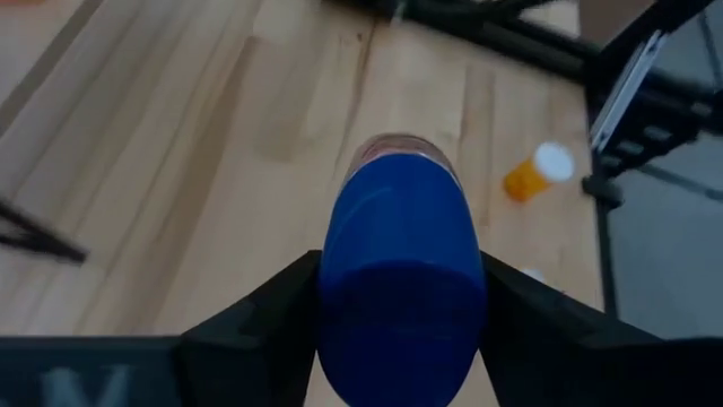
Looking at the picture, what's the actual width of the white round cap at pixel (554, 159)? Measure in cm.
approximately 4.6 cm
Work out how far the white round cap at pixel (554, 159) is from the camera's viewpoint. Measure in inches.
approximately 15.4 in
